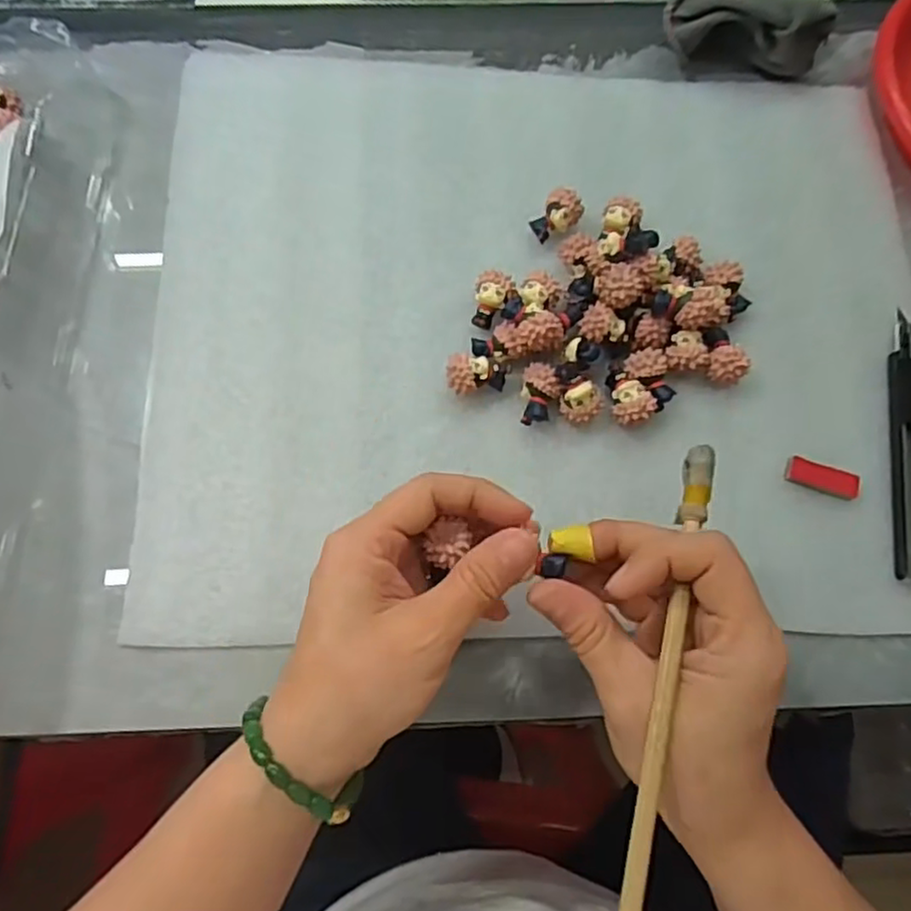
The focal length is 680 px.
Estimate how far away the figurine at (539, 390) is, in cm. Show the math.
Edges: (542, 362), (541, 422)
Real span ≈ 3.0 cm
Span in pixels = sqrt((542 - 541)^2 + (422 - 362)^2) = 60 px
Distance = focal length * real span / span in pixels = 680 * 3.0 / 60 = 34.0 cm
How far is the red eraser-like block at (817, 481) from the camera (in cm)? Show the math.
Edges: (785, 466), (860, 490)
Real span ≈ 3.8 cm
Span in pixels = sqrt((860 - 785)^2 + (490 - 466)^2) = 79 px
Distance = focal length * real span / span in pixels = 680 * 3.8 / 79 = 32.7 cm
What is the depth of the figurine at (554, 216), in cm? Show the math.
Edges: (577, 194), (535, 237)
Real span ≈ 3.2 cm
Span in pixels = sqrt((577 - 535)^2 + (237 - 194)^2) = 60 px
Distance = focal length * real span / span in pixels = 680 * 3.2 / 60 = 36.3 cm
